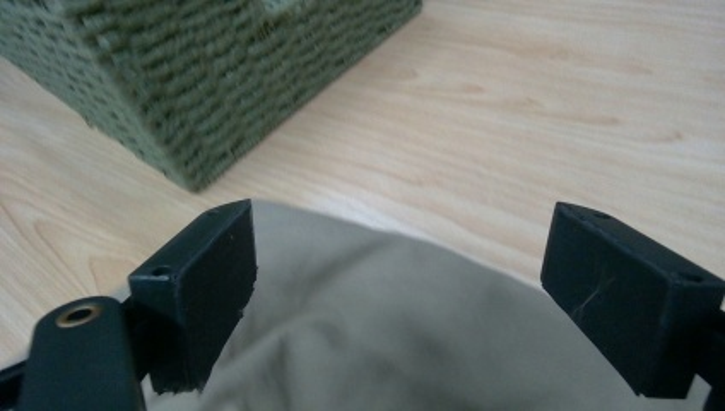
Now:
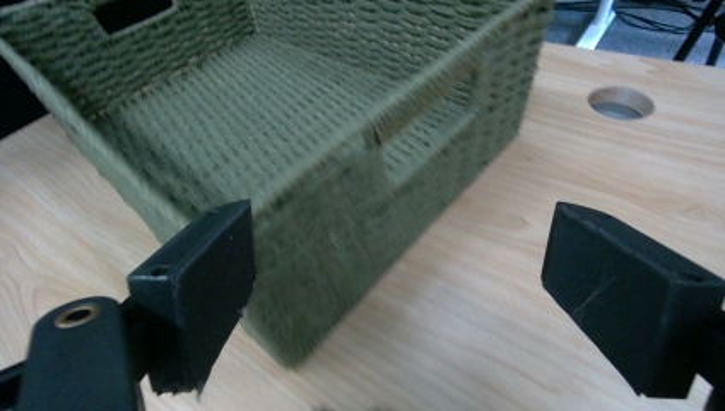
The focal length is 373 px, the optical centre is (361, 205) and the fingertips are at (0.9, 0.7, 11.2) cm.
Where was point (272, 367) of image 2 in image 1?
[179, 194]
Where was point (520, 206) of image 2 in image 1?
[413, 63]
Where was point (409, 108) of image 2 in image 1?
out of view
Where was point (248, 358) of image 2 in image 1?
[158, 190]
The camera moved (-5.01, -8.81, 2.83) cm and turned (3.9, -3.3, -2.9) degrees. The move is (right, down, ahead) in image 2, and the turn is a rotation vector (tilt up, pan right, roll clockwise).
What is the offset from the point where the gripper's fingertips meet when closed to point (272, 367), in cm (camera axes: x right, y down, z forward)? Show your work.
In image 1: (179, 194)
Lens distortion: small
Without the rotation = (179, 194) rotated by (-3.9, 3.3, 2.9) degrees = (205, 211)
Disparity in y = 211 - 367 = -156 px
Pixels from centre = 211 - 205 = 6 px
Depth = (focal length · move down - pixels from centre · move ahead) / disparity = (373 · (-8.81) - 6 · 2.83) / (-156) = (-3286.13 - 16.98) / (-156) = -3303.11 / (-156) = 21.2 cm
Right of the camera = (x - centre x) · depth / focal length = (272 - 361) · 21.2 / 373 = -5.1 cm
Down from the camera = (y - centre y) · depth / focal length = (367 - 205) · 21.2 / 373 = 9.2 cm
From the fingertips = (right, down, depth) - fingertips = (-5.1, 9.2, 21.2) - (0.9, 0.7, 11.2) = (-6.0, 8.5, 10.0) cm
If I closed now, would that point be between the fingertips? no
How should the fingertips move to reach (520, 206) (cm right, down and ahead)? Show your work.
In image 1: (413, 63)
Lens distortion: small
Without the rotation = (413, 63) rotated by (-3.9, 3.3, 2.9) degrees = (440, 93)
Disparity in y = 93 - 206 = -113 px
Pixels from centre = 93 - 205 = -112 px
Depth = (focal length · move down - pixels from centre · move ahead) / disparity = (373 · (-8.81) - (-112) · 2.83) / (-113) = (-3286.13 - (-316.96)) / (-113) = -2969.17 / (-113) = 26.3 cm
Right of the camera = (x - centre x) · depth / focal length = (520 - 361) · 26.3 / 373 = 11.2 cm
Down from the camera = (y - centre y) · depth / focal length = (206 - 205) · 26.3 / 373 = 0.1 cm
From the fingertips = (right, down, depth) - fingertips = (11.2, 0.1, 26.3) - (0.9, 0.7, 11.2) = (10.3, -0.6, 15.1) cm
If I closed now, would that point be between the fingertips? no
